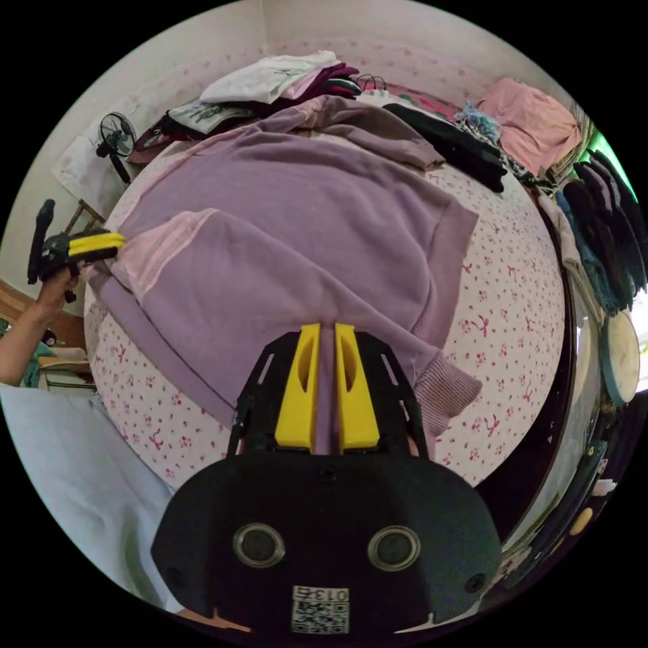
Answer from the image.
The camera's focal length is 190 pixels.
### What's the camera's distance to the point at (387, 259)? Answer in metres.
0.182 metres

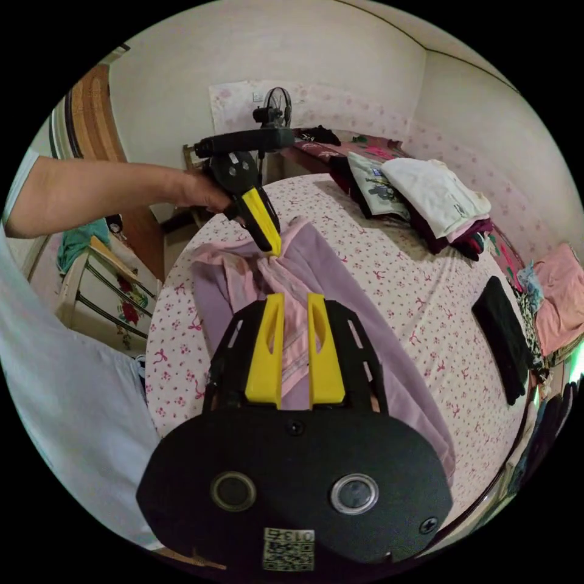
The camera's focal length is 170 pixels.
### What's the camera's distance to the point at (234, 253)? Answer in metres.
0.328 metres

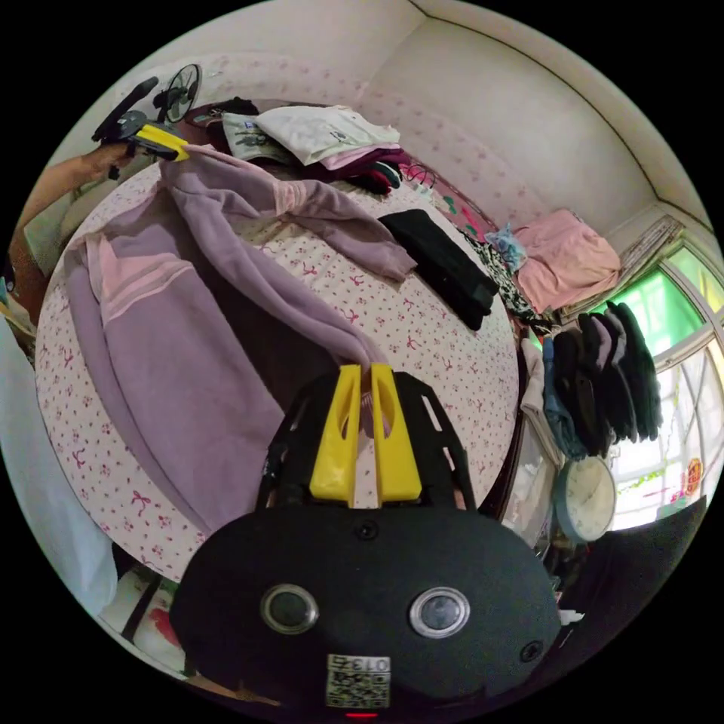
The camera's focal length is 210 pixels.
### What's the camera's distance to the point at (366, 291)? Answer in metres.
0.375 metres

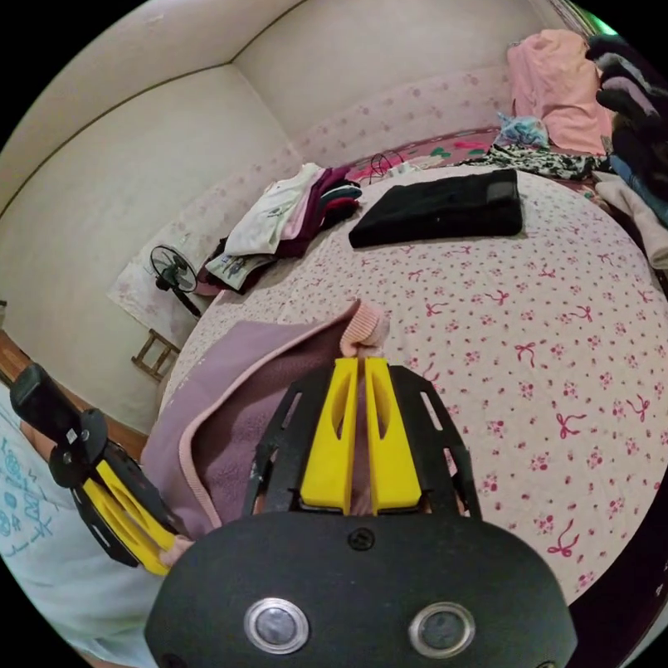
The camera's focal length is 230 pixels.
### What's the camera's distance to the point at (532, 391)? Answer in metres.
0.170 metres

